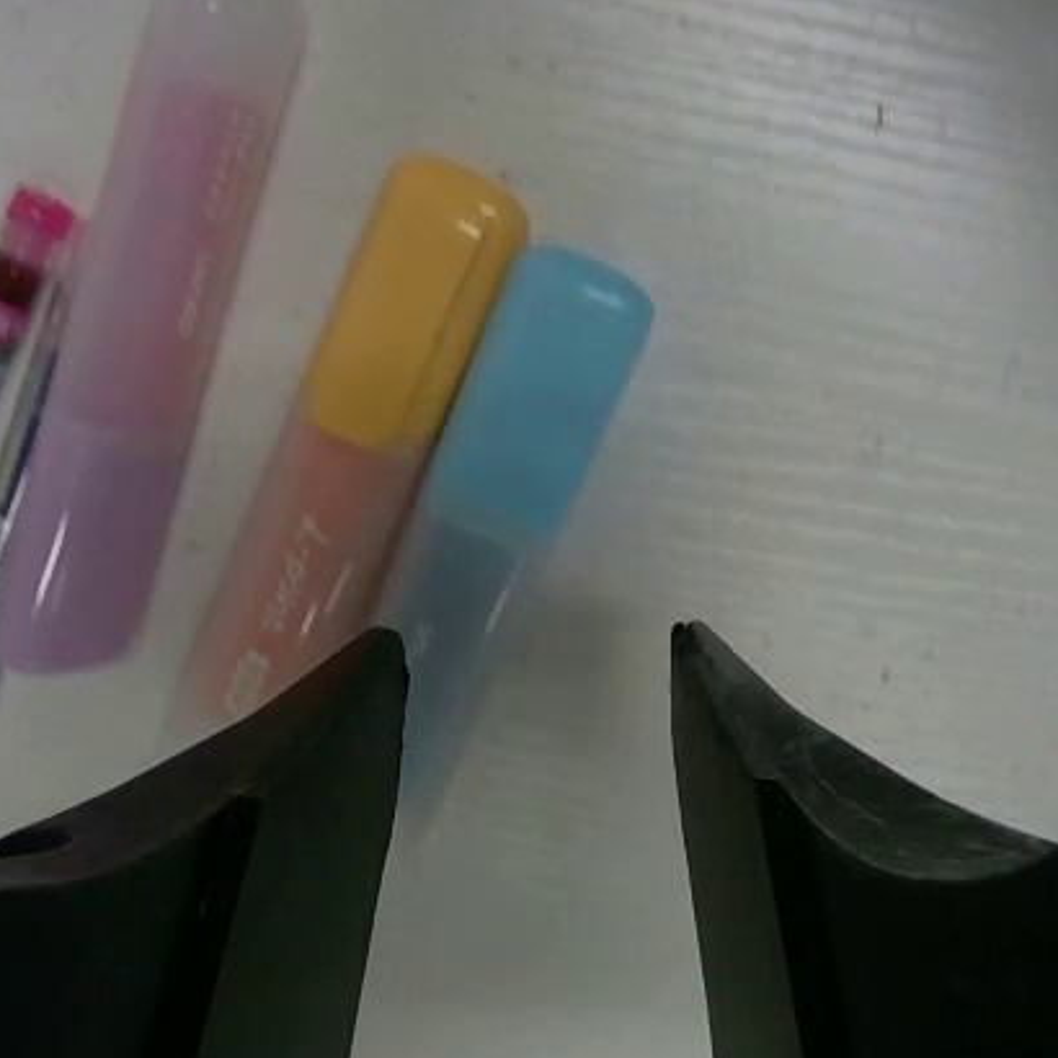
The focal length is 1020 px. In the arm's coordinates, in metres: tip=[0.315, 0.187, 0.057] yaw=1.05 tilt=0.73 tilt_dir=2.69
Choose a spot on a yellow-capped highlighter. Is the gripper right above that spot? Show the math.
Yellow-capped highlighter: at (445, 236)
Going straight down, the gripper lands at: (553, 601)
Offset right in the picture ~ -0.015 m
Offset up in the picture ~ 0.060 m
Picture right, in the arm's axes = (cos(yaw), sin(yaw)) = (cos(1.05), sin(1.05)) = (0.498, 0.867)
Picture up, in the arm's axes = (-sin(yaw), cos(yaw)) = (-0.867, 0.498)
Move = offset right * picture right + offset up * picture up = -0.015 * (0.498, 0.867) + 0.060 * (-0.867, 0.498) = (-0.059, 0.017) m
New position = tip + move = (0.315, 0.187) + (-0.059, 0.017) = (0.256, 0.204) m
Distance to move = sqrt((-0.059)**2 + 0.017**2) = 0.061 m
Lined up (within 0.02 m)? 0.061 >= 0.02, so no
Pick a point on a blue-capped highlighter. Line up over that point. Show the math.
Blue-capped highlighter: at (548, 378)
Going straight down, the gripper lands at: (553, 601)
Offset right in the picture ~ 0.001 m
Offset up in the picture ~ 0.039 m
Picture right, in the arm's axes = (cos(yaw), sin(yaw)) = (cos(1.05), sin(1.05)) = (0.498, 0.867)
Picture up, in the arm's axes = (-sin(yaw), cos(yaw)) = (-0.867, 0.498)
Move = offset right * picture right + offset up * picture up = 0.001 * (0.498, 0.867) + 0.039 * (-0.867, 0.498) = (-0.033, 0.020) m
New position = tip + move = (0.315, 0.187) + (-0.033, 0.020) = (0.282, 0.207) m
Distance to move = sqrt((-0.033)**2 + 0.020**2) = 0.039 m
Lined up before the move (within 0.02 m)? 0.039 >= 0.02, so no
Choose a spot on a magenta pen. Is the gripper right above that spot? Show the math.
Magenta pen: at (220, 50)
Going straight down, the gripper lands at: (553, 601)
Offset right in the picture ~ -0.052 m
Offset up in the picture ~ 0.090 m
Picture right, in the arm's axes = (cos(yaw), sin(yaw)) = (cos(1.05), sin(1.05)) = (0.498, 0.867)
Picture up, in the arm's axes = (-sin(yaw), cos(yaw)) = (-0.867, 0.498)
Move = offset right * picture right + offset up * picture up = -0.052 * (0.498, 0.867) + 0.090 * (-0.867, 0.498) = (-0.104, 0.000) m
New position = tip + move = (0.315, 0.187) + (-0.104, 0.000) = (0.211, 0.187) m
Distance to move = sqrt((-0.104)**2 + 0.000**2) = 0.104 m
Lined up (within 0.02 m)? 0.104 >= 0.02, so no
